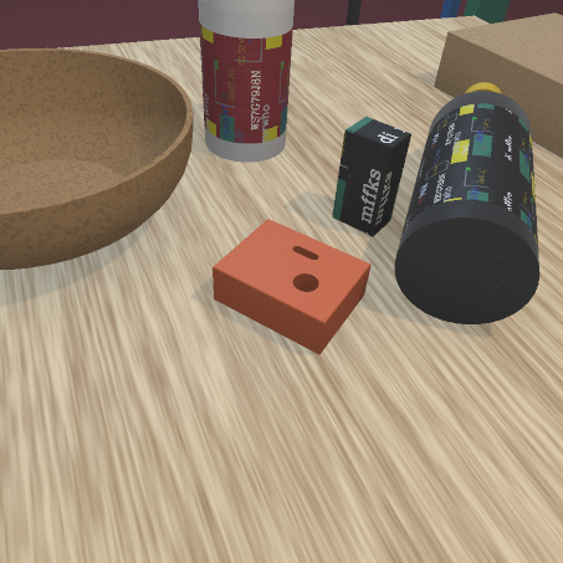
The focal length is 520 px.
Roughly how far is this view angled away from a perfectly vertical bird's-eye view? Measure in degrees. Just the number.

46

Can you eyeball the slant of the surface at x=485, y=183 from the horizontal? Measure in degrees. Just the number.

2

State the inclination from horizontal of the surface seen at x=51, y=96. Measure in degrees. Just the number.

63

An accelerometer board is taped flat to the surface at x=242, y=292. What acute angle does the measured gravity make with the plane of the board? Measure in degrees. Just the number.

0

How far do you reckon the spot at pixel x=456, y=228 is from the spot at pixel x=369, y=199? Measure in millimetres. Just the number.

80

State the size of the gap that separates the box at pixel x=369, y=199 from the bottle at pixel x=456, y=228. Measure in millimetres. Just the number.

9

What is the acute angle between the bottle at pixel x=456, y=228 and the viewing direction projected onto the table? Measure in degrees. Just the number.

16

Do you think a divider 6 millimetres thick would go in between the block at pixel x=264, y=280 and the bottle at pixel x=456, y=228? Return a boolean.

True

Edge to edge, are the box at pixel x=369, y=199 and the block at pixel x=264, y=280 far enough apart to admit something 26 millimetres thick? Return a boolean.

True

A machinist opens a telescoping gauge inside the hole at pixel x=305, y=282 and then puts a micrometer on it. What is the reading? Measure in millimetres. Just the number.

13

